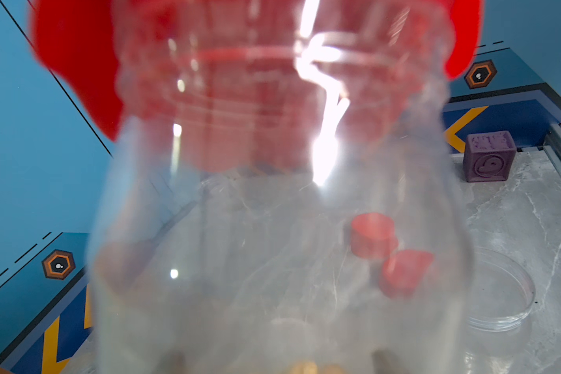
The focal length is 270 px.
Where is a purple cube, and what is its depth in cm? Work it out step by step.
Pixel: (490, 149)
Edge pixels: (488, 133), (490, 180)
Size in the image = √((490 - 488)² + (180 - 133)²) = 47 px
Actual size ≈ 7.3 cm
Distance = focal length × actual size / size in the image = 270 × 7.3 / 47 = 41.9 cm
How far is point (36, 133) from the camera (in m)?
0.41
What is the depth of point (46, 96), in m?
0.42
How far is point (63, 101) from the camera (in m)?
0.44
